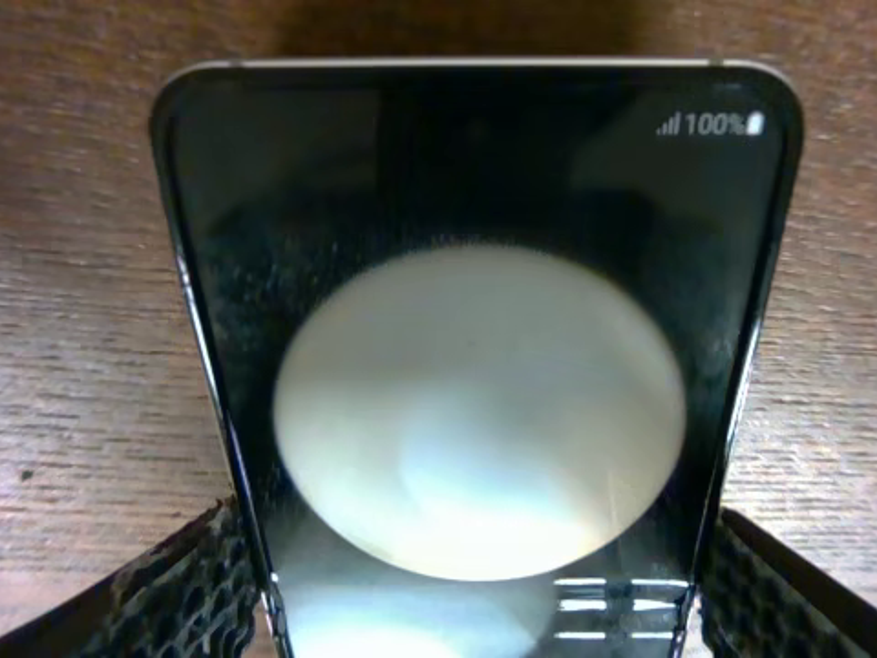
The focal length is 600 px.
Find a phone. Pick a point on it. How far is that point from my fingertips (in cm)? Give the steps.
Where the fingertips would meet: at (485, 540), depth: about 9.5 cm
Phone: at (472, 216), depth: about 6.9 cm
Ahead = object depth - fingertip depth = 6.9 - 9.5 = -2.6 cm
Right of the fingertips: about -0.1 cm
Down from the fingertips: about -4.7 cm
Distance = sqrt(ahead^2 + right^2 + down^2) = sqrt((-2.6)^2 + (-0.1)^2 + (-4.7)^2) = 5.4 cm
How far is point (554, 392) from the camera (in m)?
0.08
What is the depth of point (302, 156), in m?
0.07
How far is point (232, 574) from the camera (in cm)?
8.2
